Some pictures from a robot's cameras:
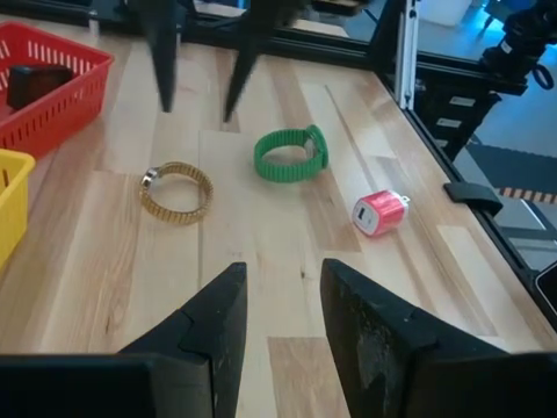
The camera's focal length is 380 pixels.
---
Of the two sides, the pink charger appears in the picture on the right.
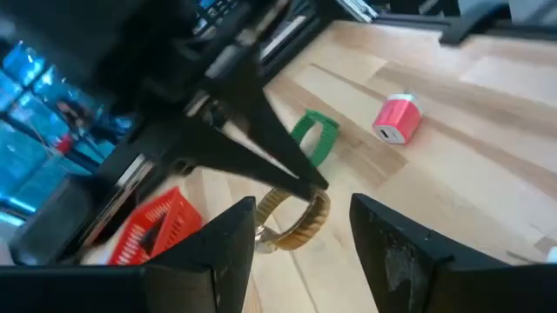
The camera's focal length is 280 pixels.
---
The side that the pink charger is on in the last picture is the right.
